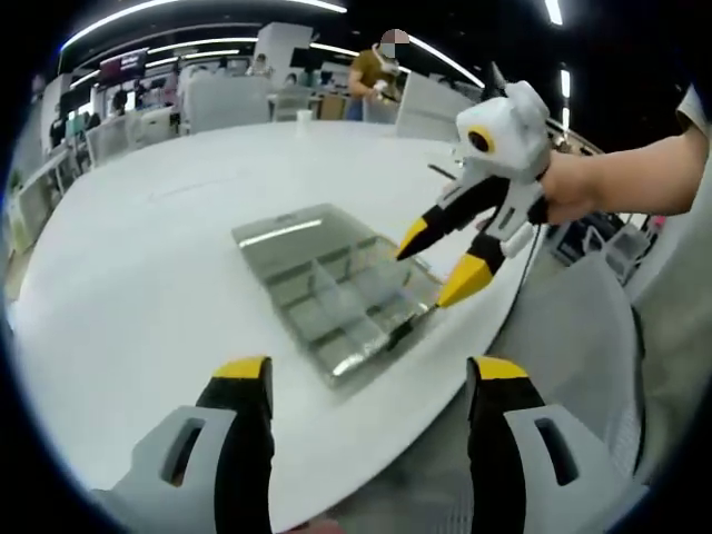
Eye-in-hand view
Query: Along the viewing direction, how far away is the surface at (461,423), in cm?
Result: Maybe 18.7 cm.
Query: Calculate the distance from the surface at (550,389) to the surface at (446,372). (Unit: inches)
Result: Somewhere around 4.9 in.
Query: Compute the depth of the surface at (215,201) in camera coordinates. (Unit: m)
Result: I'd estimate 0.368 m.
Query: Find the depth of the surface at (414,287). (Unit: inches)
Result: 10.7 in.
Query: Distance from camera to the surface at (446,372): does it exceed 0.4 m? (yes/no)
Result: no
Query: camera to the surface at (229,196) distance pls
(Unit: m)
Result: Approximately 0.390 m.
